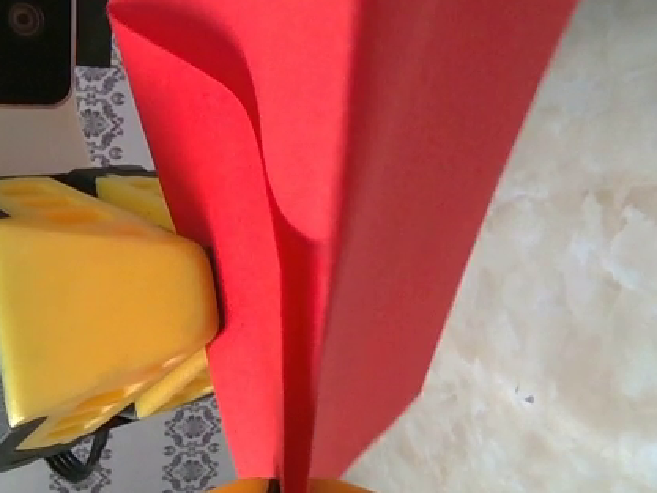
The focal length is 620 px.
Question: Work out how far the spot at (62, 11) is from the camera's viewpoint. (Unit: millimetres) A rough figure will do.
Answer: roughly 152 millimeters

Question: Work out how far the spot at (188, 312) is from the camera's viewpoint. (Unit: millimetres) A rough figure will do.
Answer: roughly 94 millimeters

Question: Work out how far the spot at (487, 462) is from the camera's viewpoint. (Unit: millimetres) A rough figure will do.
Answer: roughly 331 millimeters

Question: Work out how far the spot at (219, 241) is from the camera's viewpoint. (Unit: millimetres) A rough figure will do.
Answer: roughly 93 millimeters

Question: Work out how far the spot at (404, 460) is from the camera's viewpoint. (Unit: millimetres) A rough figure will do.
Answer: roughly 412 millimeters

Question: Work out how far the spot at (172, 454) is from the camera's viewpoint. (Unit: millimetres) A rough figure will do.
Answer: roughly 745 millimeters

Question: Estimate the camera's range to the spot at (577, 416). (Unit: millimetres) A rough figure will do.
Answer: roughly 276 millimeters

